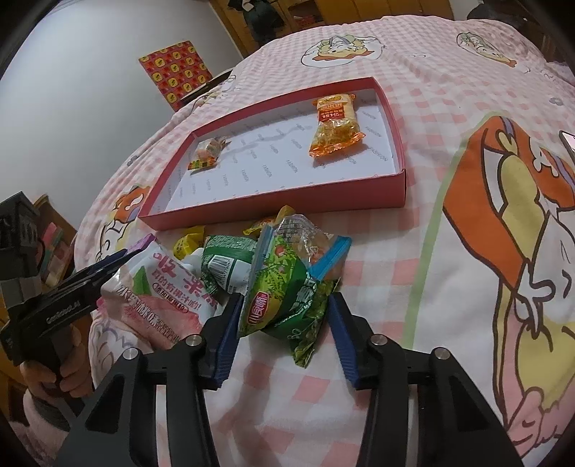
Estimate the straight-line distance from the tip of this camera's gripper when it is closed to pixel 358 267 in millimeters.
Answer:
47

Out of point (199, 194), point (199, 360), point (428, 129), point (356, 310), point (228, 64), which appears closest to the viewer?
point (199, 360)

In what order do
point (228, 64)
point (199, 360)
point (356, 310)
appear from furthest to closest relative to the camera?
point (228, 64), point (356, 310), point (199, 360)

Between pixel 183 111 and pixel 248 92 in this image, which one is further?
pixel 183 111

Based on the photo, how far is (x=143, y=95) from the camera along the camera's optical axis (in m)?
1.343

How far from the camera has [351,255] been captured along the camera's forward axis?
0.448ft

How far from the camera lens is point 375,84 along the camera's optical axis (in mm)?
182

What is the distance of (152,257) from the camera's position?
4.82 inches

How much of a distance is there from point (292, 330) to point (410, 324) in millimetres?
64

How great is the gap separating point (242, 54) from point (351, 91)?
3.720m

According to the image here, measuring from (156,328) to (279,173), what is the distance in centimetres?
16.5

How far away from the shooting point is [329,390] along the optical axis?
0.093 m

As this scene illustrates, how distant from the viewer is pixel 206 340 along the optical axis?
0.076 meters

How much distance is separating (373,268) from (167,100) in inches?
93.01

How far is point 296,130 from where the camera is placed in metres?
0.229

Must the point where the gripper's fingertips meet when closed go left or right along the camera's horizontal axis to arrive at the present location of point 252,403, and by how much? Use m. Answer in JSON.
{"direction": "left", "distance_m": 0.021}

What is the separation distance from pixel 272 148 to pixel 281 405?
234 millimetres

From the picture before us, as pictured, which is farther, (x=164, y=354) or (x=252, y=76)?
(x=252, y=76)

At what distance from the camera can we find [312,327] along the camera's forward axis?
10.9 cm

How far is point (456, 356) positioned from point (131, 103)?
7.291 feet

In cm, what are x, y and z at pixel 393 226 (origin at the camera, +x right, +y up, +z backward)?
(6.9, 1.0, -13.3)

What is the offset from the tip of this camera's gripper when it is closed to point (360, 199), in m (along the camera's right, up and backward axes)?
(0.046, 0.064, -0.008)

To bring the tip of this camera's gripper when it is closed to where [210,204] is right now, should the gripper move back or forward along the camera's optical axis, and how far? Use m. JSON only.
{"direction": "forward", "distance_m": 0.039}

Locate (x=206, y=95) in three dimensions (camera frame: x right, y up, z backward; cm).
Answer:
(-35.9, 64.5, -77.2)

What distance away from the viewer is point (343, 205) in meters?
0.148

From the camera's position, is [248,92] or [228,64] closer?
[248,92]

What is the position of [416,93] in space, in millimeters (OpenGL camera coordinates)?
(157, 182, -191)
